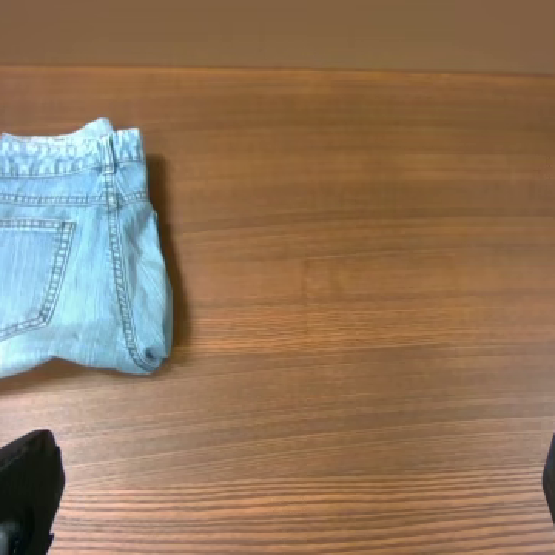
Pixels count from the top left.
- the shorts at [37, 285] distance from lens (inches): 18.1
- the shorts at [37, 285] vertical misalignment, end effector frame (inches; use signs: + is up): -5.3
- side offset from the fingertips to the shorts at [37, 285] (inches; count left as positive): +9.8
